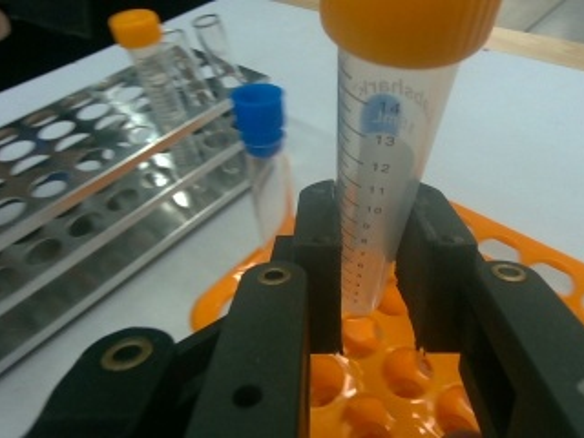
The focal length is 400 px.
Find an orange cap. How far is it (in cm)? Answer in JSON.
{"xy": [134, 24], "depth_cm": 18.2}
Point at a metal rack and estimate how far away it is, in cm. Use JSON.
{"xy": [50, 203], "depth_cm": 18.5}
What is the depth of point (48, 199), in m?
0.187
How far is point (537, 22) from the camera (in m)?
1.938
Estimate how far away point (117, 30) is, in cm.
18.1
